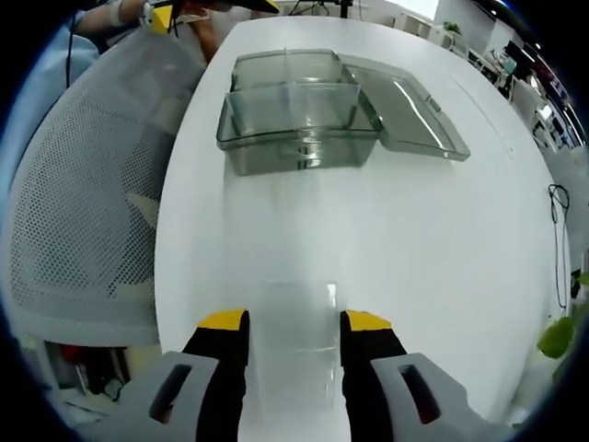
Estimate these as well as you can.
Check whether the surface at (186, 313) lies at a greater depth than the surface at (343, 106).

no

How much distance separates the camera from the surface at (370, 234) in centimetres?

14.0 centimetres

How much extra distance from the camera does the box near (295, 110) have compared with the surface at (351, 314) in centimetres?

5.6 centimetres

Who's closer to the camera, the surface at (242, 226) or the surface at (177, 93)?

the surface at (242, 226)

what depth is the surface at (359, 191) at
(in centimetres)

15.1 centimetres

